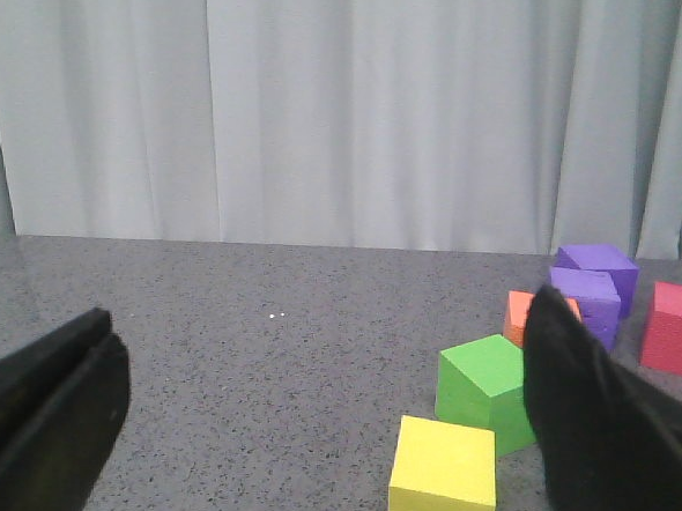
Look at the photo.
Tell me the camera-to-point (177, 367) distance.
535 mm

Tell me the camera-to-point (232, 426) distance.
467 mm

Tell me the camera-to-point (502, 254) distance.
759 mm

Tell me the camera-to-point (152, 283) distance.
680 mm

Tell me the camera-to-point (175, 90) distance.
702 mm

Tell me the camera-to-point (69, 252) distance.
757 mm

